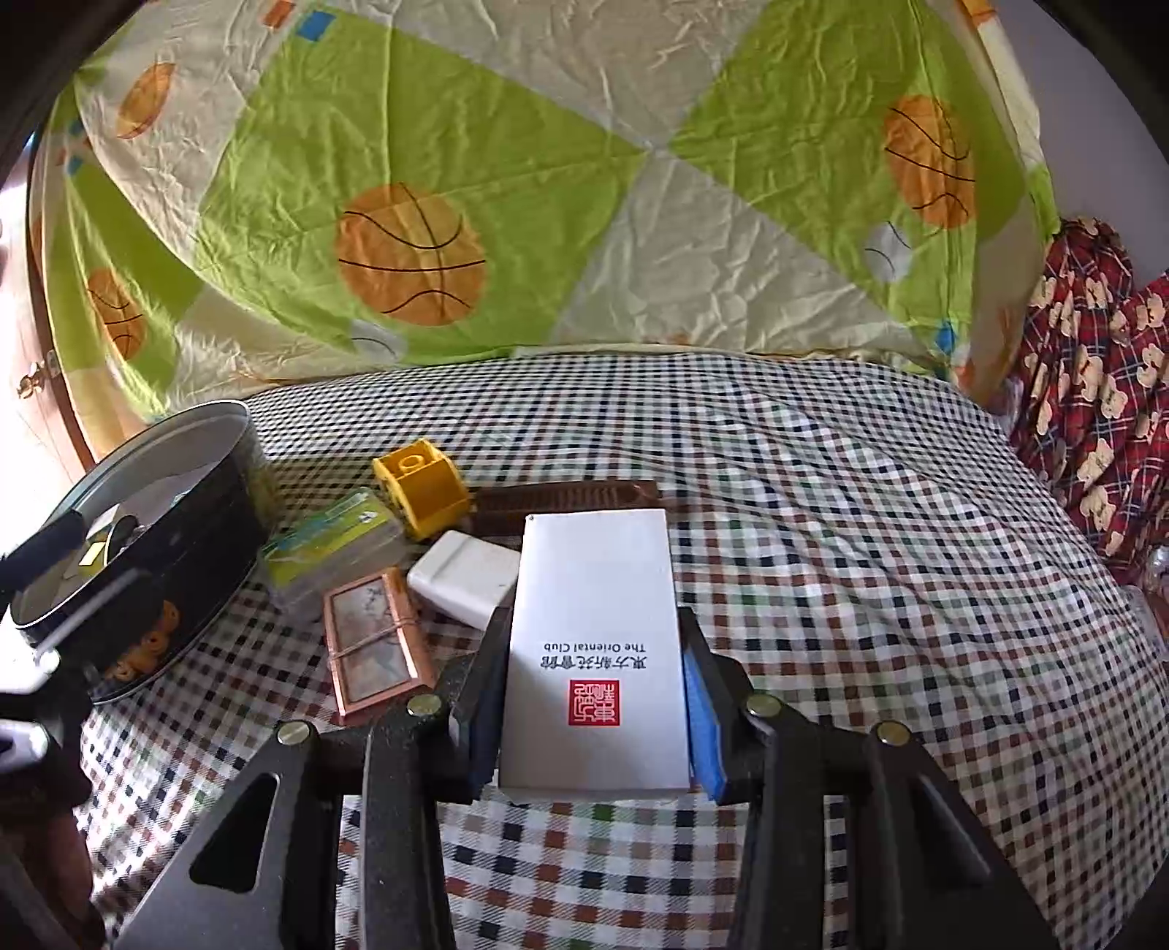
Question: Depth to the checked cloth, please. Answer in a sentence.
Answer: The camera is 0.188 m from the checked cloth.

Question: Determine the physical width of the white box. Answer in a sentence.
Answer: My estimate is 0.039 m.

